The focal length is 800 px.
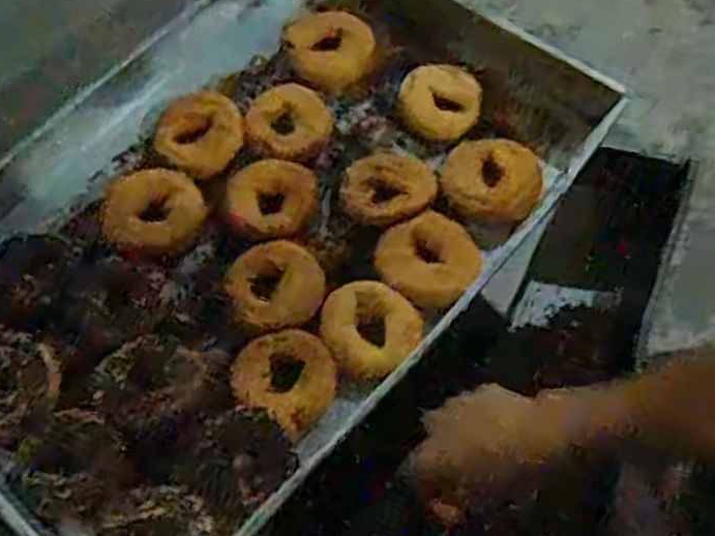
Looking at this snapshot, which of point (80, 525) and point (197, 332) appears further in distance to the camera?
point (197, 332)

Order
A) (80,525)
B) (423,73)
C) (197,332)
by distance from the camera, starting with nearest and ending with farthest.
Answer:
1. (80,525)
2. (197,332)
3. (423,73)

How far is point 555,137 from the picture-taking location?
0.784 meters

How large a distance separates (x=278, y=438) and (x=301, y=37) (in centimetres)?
41.3

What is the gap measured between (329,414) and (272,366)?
0.064 metres

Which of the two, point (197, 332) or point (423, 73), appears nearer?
point (197, 332)

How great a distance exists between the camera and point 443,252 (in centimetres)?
72.2

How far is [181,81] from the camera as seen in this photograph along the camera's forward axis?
840 millimetres

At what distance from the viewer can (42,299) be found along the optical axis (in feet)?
2.326

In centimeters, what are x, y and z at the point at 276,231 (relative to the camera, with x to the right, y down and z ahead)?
(-7.3, -3.4, 73.1)

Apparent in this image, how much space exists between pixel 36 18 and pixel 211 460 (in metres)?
0.721

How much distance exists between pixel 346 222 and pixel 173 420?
0.742 feet

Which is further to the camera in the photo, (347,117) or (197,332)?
(347,117)

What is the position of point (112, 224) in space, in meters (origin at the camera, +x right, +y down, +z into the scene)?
(-0.228, -0.041, 0.748)

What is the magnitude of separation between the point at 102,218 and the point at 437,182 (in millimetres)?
314

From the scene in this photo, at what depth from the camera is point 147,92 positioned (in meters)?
0.827

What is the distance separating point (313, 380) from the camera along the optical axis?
0.676m

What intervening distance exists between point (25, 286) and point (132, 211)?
0.115 metres

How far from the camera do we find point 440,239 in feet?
2.386

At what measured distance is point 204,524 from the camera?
0.622 m

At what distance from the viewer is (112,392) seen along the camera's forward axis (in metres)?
0.670

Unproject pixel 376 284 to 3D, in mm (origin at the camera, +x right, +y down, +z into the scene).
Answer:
(16, 14, 706)

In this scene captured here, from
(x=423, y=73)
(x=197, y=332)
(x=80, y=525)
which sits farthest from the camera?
(x=423, y=73)
